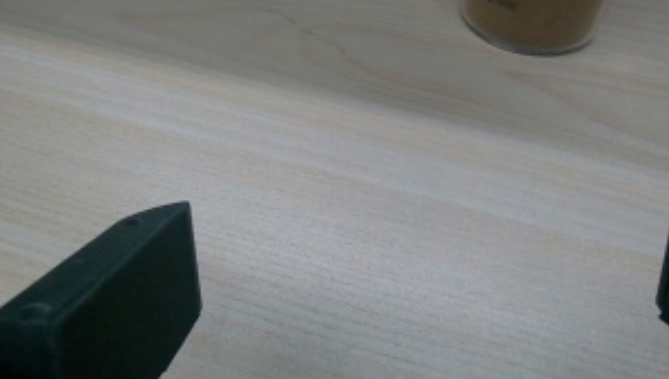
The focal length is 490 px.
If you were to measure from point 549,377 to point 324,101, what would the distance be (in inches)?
4.66

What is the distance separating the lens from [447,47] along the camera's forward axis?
203 mm

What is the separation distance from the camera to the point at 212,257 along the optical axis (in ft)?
0.46

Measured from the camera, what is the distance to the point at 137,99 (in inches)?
7.23

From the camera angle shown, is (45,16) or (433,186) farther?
(45,16)

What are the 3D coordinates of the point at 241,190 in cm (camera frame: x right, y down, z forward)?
(-2.8, 0.0, 15.5)

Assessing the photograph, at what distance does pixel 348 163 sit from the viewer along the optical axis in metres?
0.16

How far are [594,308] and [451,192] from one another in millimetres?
53

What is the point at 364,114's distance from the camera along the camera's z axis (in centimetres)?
17.7

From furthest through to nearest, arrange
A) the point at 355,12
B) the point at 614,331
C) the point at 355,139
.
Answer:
the point at 355,12 → the point at 355,139 → the point at 614,331

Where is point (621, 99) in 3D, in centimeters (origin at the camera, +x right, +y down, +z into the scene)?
(11.3, -3.6, 18.0)

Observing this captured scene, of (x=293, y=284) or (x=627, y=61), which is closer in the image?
(x=293, y=284)

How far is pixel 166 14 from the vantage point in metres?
0.22

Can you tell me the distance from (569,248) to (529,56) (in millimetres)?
98

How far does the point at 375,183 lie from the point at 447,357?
59 millimetres

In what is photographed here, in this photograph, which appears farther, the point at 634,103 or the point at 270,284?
the point at 634,103

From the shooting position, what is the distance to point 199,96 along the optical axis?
0.603 ft

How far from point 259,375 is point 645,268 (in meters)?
0.11

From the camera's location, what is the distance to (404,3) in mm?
227

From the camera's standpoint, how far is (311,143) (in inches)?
6.60

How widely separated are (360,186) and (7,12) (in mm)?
180

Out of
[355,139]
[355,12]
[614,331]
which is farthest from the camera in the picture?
[355,12]

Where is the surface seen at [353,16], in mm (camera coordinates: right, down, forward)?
(9, -79, 219)
